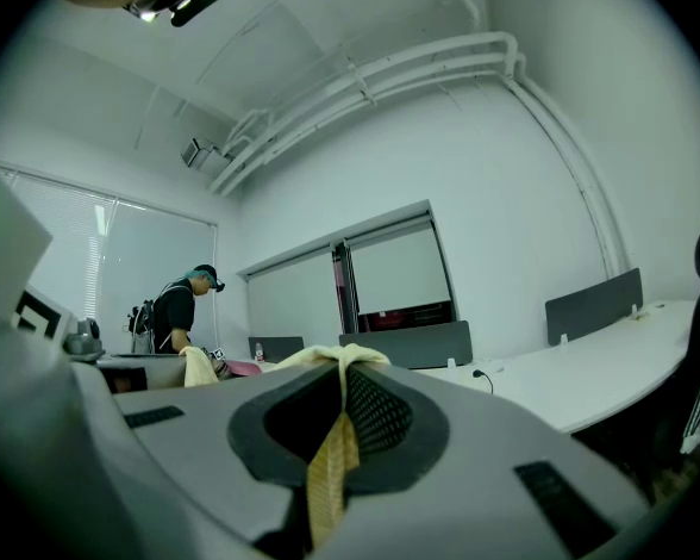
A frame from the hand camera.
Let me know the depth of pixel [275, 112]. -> Maybe 142.2cm.
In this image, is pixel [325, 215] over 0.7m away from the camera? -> yes
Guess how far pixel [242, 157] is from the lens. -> Close to 143.5cm.
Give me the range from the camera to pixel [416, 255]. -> Approximately 124.8cm.
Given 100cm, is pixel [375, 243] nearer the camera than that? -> no
